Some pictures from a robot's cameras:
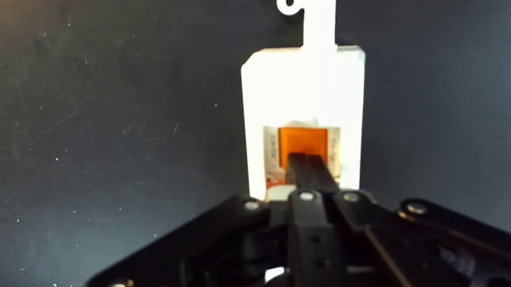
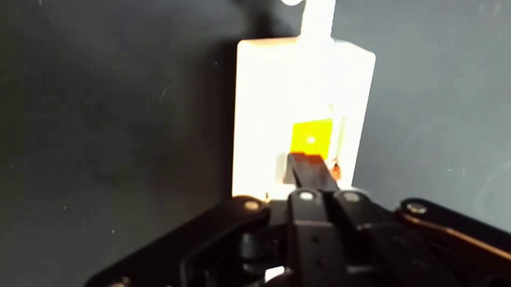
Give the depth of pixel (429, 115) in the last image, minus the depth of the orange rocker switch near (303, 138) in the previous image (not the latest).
10.9 centimeters
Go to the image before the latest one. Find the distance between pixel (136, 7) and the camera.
21.3 centimeters
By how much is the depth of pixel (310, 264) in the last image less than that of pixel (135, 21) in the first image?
12.7 centimeters
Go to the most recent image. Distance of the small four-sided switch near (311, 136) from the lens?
18.2 centimeters
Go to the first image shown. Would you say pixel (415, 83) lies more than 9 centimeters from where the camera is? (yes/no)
Yes
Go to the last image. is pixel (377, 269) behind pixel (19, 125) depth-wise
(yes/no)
No
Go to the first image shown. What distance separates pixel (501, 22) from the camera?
18.0 centimeters
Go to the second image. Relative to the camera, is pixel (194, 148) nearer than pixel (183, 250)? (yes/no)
No
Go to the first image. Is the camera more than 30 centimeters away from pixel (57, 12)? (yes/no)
No
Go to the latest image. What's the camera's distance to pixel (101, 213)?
21.1 centimeters
